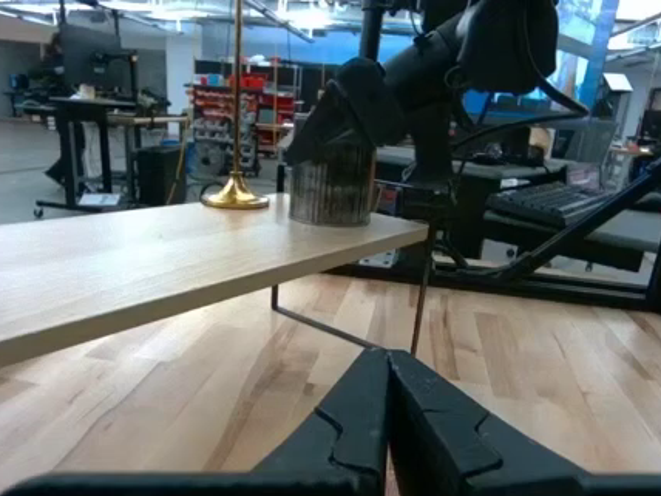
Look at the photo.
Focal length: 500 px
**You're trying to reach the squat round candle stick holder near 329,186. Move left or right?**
left

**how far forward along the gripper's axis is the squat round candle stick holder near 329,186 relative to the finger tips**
32.0 cm

